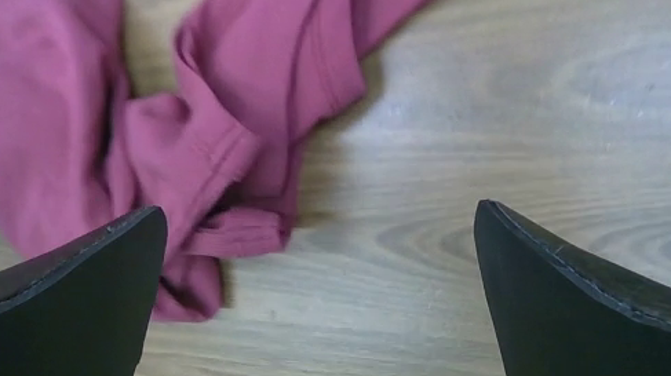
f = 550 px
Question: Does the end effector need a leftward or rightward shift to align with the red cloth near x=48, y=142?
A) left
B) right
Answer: A) left

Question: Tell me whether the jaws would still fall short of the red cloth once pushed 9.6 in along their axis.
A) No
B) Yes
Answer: A) No

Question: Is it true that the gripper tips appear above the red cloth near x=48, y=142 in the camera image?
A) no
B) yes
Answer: A) no

